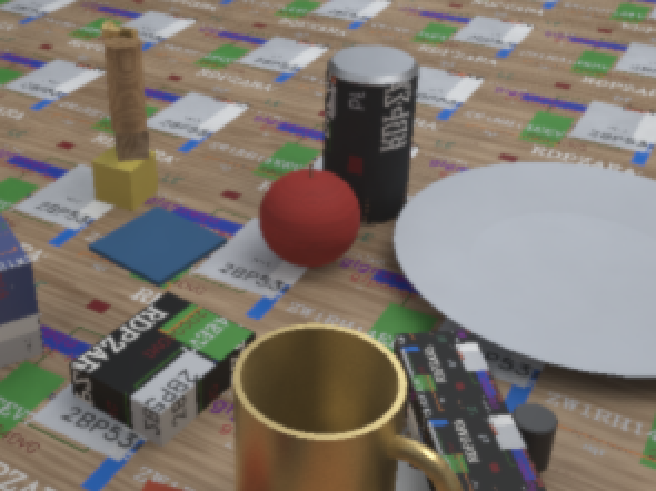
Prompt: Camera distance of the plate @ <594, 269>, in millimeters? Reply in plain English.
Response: The plate @ <594, 269> sits 686 millimetres from the camera.

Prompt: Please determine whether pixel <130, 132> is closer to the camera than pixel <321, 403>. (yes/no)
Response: no

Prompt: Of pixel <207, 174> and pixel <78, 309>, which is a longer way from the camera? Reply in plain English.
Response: Seen from the camera, of pixel <207, 174> and pixel <78, 309> the further one is pixel <207, 174>.

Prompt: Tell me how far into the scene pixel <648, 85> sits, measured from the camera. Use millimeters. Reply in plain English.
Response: Pixel <648, 85> appears at a camera distance of 964 millimetres.

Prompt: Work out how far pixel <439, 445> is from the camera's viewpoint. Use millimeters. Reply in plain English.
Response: The scene depth at pixel <439, 445> is 496 millimetres.

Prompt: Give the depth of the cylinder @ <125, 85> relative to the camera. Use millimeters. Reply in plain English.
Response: The cylinder @ <125, 85> has a depth from the camera of 685 millimetres.

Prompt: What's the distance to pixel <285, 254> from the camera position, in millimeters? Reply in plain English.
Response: From the viewpoint of this photo, pixel <285, 254> is 654 millimetres away.

